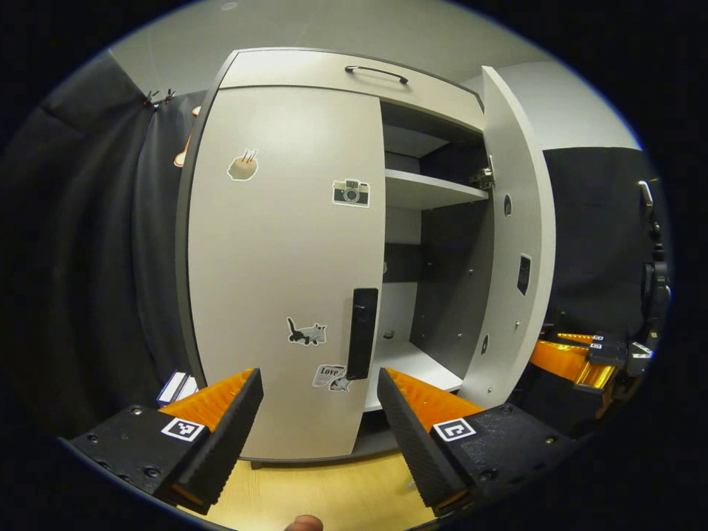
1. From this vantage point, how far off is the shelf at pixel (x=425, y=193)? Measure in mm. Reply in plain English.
The distance from the camera to the shelf at pixel (x=425, y=193) is 428 millimetres.
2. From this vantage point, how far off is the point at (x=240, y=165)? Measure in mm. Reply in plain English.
The distance from the camera to the point at (x=240, y=165) is 236 millimetres.
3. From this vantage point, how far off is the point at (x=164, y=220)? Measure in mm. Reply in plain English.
The distance from the camera to the point at (x=164, y=220) is 541 millimetres.
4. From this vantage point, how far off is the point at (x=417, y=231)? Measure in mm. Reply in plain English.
The distance from the camera to the point at (x=417, y=231) is 646 millimetres.
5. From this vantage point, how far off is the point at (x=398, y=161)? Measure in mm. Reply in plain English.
The distance from the camera to the point at (x=398, y=161) is 595 millimetres.
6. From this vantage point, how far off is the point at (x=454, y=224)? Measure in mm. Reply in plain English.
The distance from the camera to the point at (x=454, y=224) is 503 millimetres.
